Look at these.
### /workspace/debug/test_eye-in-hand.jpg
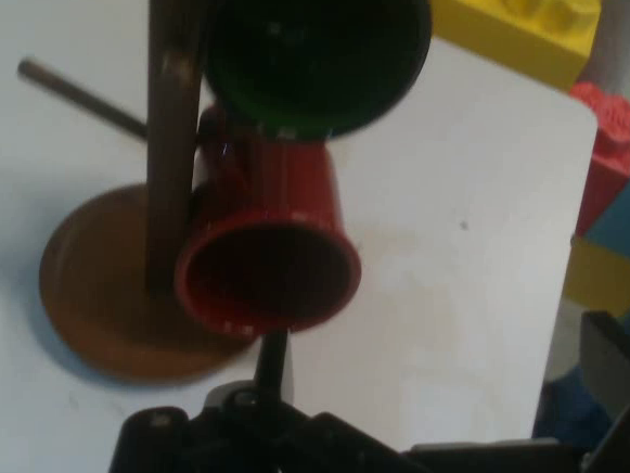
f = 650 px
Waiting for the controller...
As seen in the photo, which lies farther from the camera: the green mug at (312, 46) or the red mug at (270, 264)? The red mug.
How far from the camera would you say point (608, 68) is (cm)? Around 115.9 centimeters.
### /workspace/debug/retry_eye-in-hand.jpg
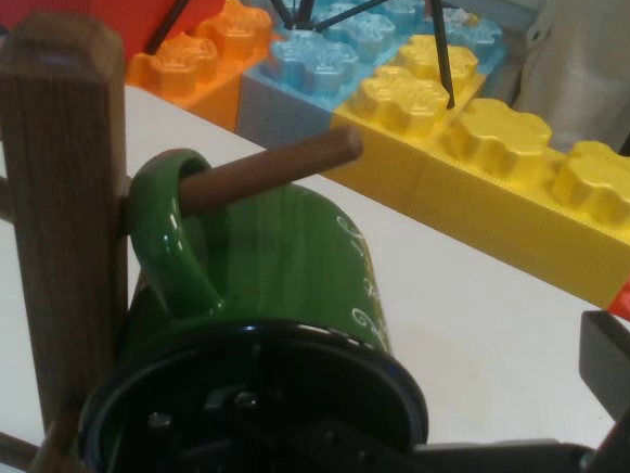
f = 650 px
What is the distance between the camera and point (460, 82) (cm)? Around 103.1 centimeters.
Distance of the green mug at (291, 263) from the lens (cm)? Around 17.3 centimeters.
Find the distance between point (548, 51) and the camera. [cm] Around 100.3 centimeters.
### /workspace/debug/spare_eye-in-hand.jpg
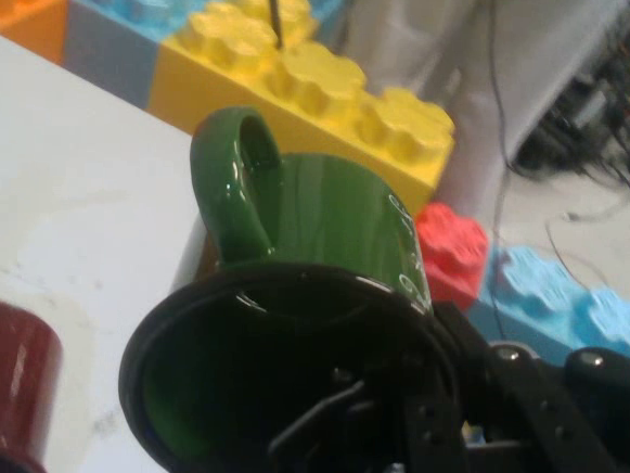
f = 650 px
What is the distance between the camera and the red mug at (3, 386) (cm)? Around 32.3 centimeters.
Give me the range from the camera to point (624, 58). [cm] Around 226.1 centimeters.
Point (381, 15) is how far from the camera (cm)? Around 107.0 centimeters.
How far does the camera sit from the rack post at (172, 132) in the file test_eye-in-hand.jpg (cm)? Around 29.2 centimeters.
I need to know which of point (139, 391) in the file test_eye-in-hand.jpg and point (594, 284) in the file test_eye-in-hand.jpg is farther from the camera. Point (594, 284) in the file test_eye-in-hand.jpg.
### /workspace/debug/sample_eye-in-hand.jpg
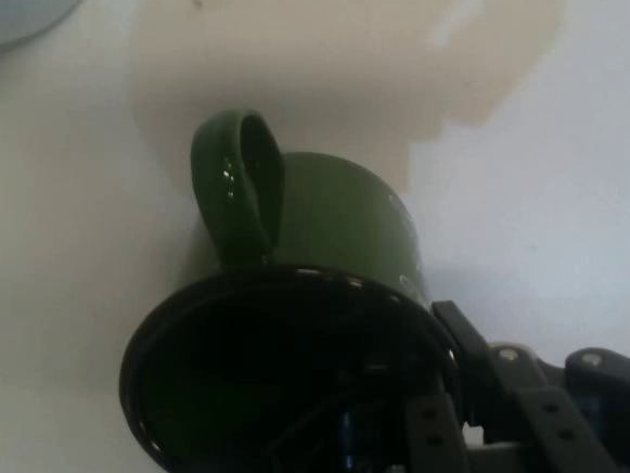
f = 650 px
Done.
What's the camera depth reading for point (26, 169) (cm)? Around 25.4 centimeters.
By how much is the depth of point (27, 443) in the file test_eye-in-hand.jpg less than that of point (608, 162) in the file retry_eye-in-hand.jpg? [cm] 52.1 centimeters.
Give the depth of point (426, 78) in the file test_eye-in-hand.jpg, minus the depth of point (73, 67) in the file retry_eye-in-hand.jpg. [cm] 50.9 centimeters.
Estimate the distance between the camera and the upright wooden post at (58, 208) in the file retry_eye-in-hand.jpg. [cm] Around 14.6 centimeters.
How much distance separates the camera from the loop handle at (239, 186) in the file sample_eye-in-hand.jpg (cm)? Around 13.9 centimeters.
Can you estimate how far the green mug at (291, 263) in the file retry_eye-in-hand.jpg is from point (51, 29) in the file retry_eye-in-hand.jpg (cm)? Around 7.9 centimeters.
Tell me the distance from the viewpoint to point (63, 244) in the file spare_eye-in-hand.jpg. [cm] Around 53.5 centimeters.
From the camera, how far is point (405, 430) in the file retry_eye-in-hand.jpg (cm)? Around 17.0 centimeters.
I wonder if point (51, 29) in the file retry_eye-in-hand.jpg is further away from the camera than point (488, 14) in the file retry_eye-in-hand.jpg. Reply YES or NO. NO.
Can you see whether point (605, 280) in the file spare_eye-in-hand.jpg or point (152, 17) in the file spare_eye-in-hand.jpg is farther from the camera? Point (605, 280) in the file spare_eye-in-hand.jpg.
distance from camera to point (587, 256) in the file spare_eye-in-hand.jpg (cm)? Around 200.6 centimeters.
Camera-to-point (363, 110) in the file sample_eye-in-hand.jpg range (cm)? Around 23.0 centimeters.
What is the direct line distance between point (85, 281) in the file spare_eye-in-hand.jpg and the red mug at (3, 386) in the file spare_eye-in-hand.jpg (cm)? Around 20.1 centimeters.
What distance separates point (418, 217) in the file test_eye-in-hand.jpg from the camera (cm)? Around 52.1 centimeters.
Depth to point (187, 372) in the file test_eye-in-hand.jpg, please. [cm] Around 38.4 centimeters.
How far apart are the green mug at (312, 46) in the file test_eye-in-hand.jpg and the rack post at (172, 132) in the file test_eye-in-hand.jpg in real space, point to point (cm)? Around 7.5 centimeters.
